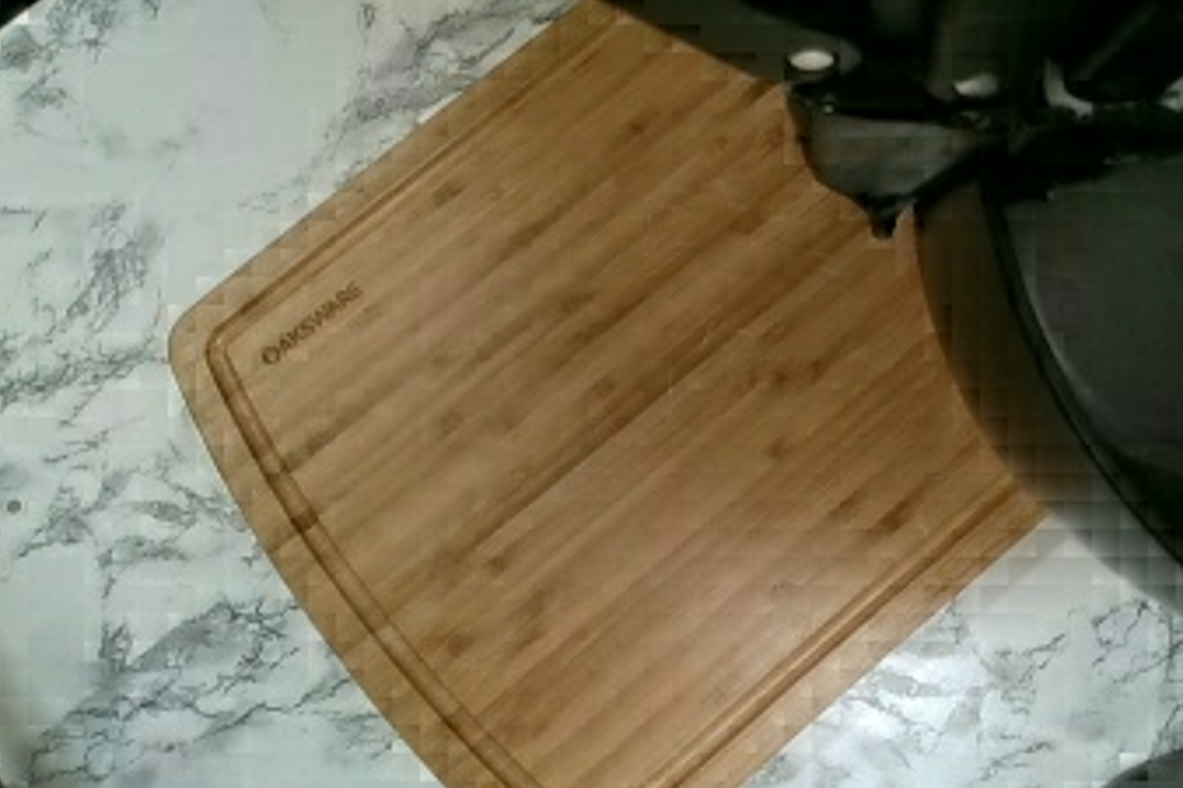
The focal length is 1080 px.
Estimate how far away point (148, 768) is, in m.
0.44
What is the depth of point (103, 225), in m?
0.49
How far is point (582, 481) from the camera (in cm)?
43.6
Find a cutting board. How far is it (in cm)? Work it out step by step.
Pixel: (582, 471)
Edge pixels: (393, 147), (829, 704)
Span in the image = sqrt((829 - 393)**2 + (704 - 147)**2) = 707 px
Actual span ~ 30.1 cm
Depth = focal length * actual span / span in the image = 1080 * 30.1 / 707 = 46.0 cm
